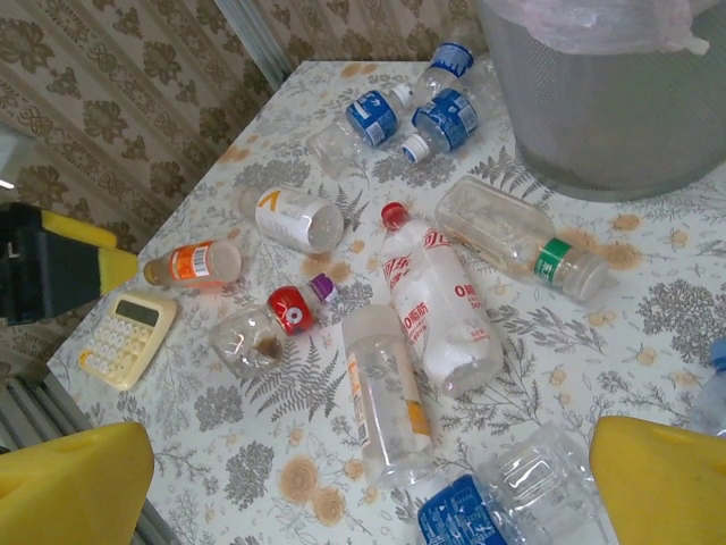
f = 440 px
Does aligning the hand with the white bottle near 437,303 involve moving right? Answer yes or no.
yes
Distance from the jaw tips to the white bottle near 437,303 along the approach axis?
Approximately 28.3 centimeters.
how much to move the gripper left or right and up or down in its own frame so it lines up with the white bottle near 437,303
6.5 centimeters right; 12.4 centimeters down.
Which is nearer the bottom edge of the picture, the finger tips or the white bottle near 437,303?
The finger tips.
